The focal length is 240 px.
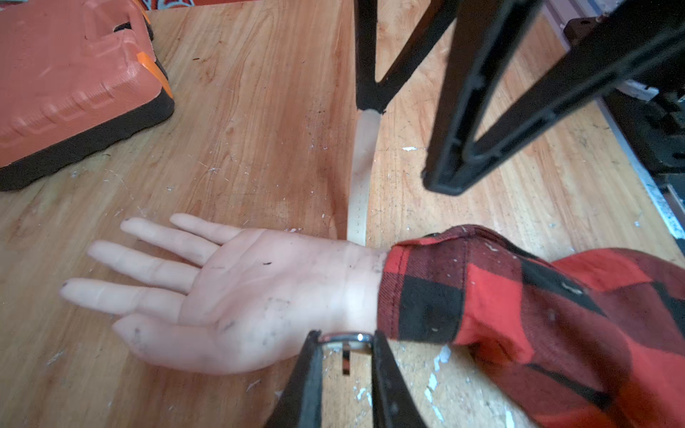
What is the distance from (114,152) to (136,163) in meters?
0.038

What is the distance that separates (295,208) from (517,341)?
0.555ft

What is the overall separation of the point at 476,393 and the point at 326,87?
0.288 metres

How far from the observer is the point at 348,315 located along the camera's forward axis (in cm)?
12.6

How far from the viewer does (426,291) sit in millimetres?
121

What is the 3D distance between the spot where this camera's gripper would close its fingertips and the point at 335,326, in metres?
0.032

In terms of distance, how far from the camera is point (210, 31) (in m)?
0.357

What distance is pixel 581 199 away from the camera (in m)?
0.191

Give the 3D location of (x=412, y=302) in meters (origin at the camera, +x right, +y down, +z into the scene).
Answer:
(0.033, 0.045, 0.122)

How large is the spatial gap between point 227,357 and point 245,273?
4.1cm

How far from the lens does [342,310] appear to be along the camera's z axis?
0.416 feet

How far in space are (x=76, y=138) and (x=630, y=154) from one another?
512 millimetres

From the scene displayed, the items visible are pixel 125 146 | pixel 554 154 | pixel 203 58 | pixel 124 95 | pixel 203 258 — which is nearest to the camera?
pixel 203 258

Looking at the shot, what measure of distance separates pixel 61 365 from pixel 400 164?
0.296 metres

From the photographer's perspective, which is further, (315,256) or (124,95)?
(124,95)

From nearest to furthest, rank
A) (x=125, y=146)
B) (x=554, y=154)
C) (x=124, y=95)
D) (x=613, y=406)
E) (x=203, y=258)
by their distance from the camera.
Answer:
(x=613, y=406) < (x=203, y=258) < (x=554, y=154) < (x=124, y=95) < (x=125, y=146)

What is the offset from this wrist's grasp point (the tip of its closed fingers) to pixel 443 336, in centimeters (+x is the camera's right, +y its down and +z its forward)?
(4.9, 1.1, 2.7)

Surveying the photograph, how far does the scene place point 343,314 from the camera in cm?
12.6

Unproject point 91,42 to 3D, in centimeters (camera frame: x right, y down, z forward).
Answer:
(-27.2, -16.4, 25.4)

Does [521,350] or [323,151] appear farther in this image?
[323,151]

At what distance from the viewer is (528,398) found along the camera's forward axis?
0.129m

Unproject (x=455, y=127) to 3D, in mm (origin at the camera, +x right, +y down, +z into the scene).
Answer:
(29, -20, 64)

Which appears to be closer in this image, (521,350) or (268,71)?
(521,350)

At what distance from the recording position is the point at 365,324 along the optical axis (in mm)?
125

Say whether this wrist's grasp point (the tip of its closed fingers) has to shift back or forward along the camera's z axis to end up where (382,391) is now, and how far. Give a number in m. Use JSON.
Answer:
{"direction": "back", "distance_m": 0.030}

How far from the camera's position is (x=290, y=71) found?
29.6 centimetres

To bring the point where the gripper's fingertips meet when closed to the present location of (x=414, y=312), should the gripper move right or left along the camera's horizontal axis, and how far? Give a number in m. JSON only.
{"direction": "right", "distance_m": 0.034}
